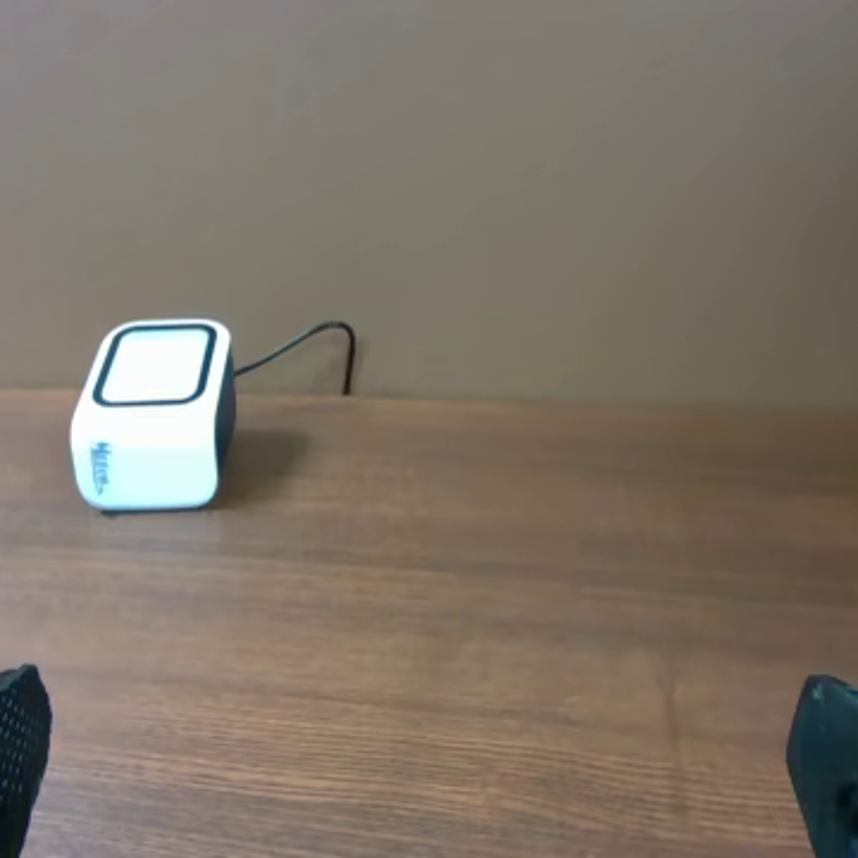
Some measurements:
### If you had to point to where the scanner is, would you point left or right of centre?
left

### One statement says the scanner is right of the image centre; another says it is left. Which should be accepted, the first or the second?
the second

